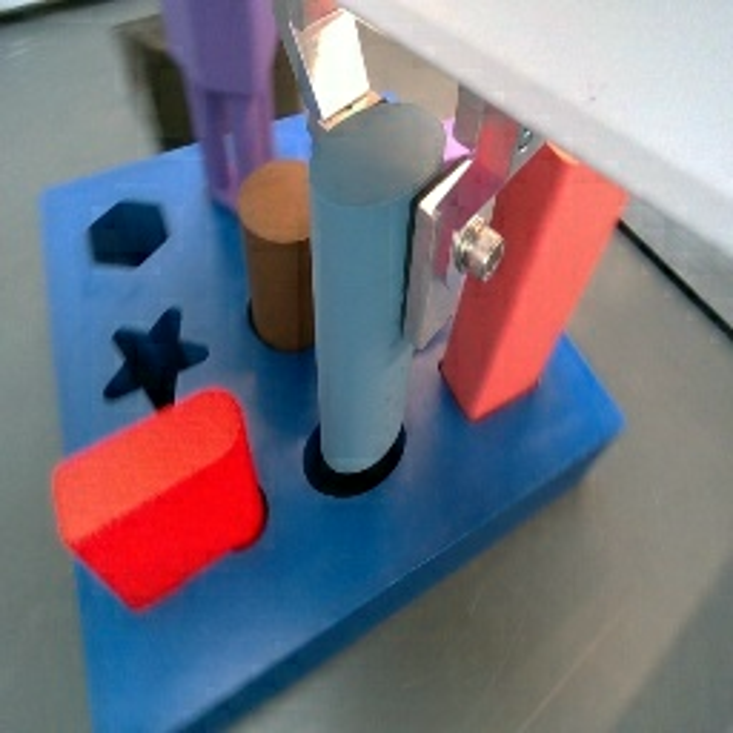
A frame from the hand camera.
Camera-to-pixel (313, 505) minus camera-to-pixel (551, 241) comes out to 1.5 in.
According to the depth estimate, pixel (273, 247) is 6.8 in from the camera.
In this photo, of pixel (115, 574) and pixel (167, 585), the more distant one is pixel (167, 585).
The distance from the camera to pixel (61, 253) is 9.1 in.
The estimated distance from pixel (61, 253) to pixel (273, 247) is 5.3 in.
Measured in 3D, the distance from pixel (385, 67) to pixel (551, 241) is 13.7 in.
